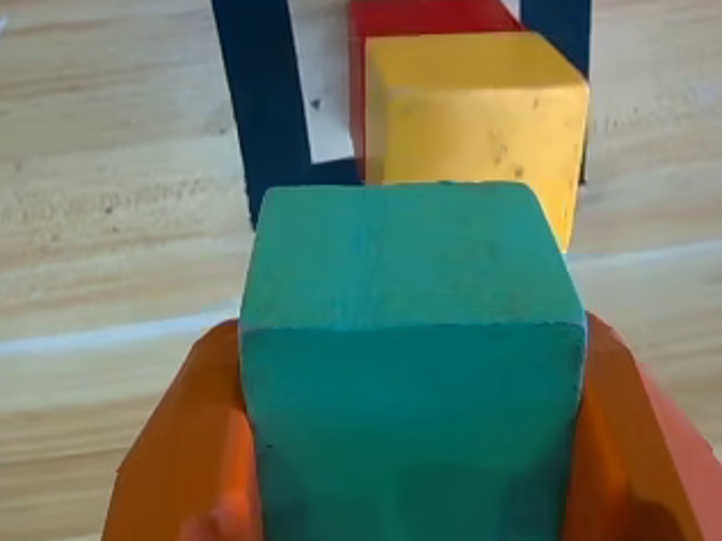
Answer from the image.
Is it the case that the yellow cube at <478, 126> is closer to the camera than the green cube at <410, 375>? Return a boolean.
false

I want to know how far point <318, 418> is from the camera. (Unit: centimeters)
11.4 cm

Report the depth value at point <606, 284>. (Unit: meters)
0.299 m

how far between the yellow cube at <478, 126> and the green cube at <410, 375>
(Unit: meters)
0.081 m

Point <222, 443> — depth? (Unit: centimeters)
10.7 cm

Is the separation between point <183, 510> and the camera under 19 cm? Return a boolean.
true

